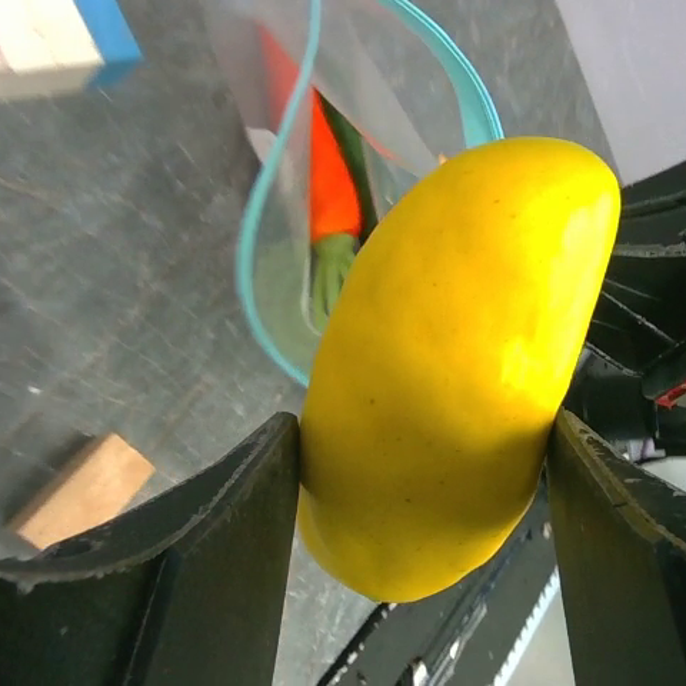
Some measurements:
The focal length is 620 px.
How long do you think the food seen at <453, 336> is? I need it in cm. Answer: ~11.0 cm
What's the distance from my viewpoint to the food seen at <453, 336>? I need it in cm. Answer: ~11.9 cm
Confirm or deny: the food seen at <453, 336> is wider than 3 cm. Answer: Yes
